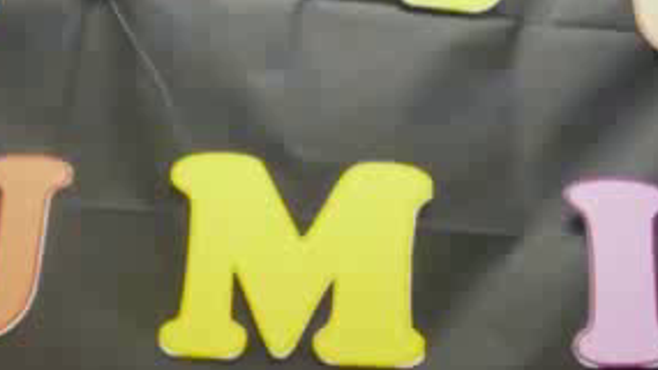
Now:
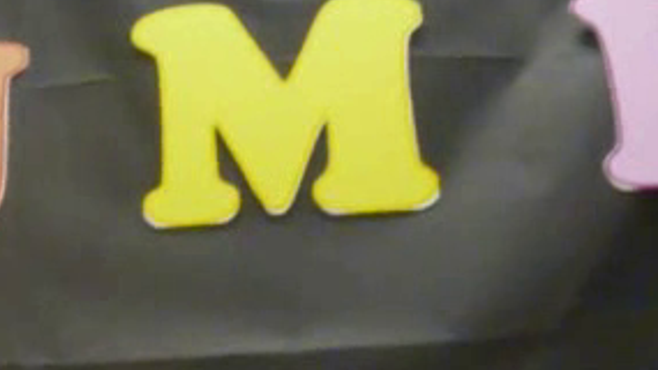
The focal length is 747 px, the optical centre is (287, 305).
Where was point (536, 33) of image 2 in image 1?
[533, 214]
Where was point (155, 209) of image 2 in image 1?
[170, 337]
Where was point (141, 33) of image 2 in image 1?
[180, 172]
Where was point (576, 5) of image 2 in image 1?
[571, 193]
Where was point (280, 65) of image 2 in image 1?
[300, 222]
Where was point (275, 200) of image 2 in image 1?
[279, 344]
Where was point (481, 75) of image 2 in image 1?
[478, 250]
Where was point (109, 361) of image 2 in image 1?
out of view
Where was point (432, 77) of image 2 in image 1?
[434, 248]
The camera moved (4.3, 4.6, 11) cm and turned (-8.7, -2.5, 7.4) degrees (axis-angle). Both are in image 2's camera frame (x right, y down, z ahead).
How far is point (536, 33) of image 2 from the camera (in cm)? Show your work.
Same point in image 1: (533, 214)
Lens distortion: too large to triangulate
Depth by eye ≈ 84.3 cm
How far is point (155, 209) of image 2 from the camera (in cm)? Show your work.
Same point in image 1: (170, 337)
Lens distortion: too large to triangulate
Depth by eye ≈ 87.9 cm
